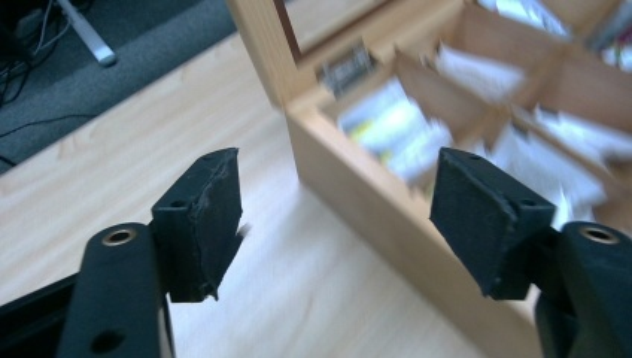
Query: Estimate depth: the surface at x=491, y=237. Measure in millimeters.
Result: 75
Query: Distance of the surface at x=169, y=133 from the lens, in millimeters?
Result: 271
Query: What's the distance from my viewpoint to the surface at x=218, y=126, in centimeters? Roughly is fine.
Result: 27
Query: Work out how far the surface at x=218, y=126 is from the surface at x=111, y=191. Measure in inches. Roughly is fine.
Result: 4
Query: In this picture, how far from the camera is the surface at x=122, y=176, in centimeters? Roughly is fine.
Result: 25
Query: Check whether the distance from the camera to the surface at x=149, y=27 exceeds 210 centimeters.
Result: No.
